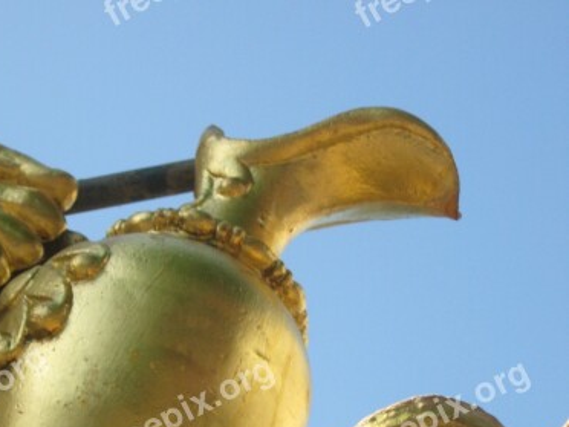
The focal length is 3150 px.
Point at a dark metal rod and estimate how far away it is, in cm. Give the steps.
Location: (135, 185)
Edge pixels: (77, 199), (195, 172)
Apparent size = sqrt((195 - 77)^2 + (199 - 172)^2) = 121 px
Real size ≈ 9.0 cm
Depth = focal length * real size / apparent size = 3150 * 9.0 / 121 = 234.3 cm
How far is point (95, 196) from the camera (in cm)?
234.3
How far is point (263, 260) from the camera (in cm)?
212.2
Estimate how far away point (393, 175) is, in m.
2.235
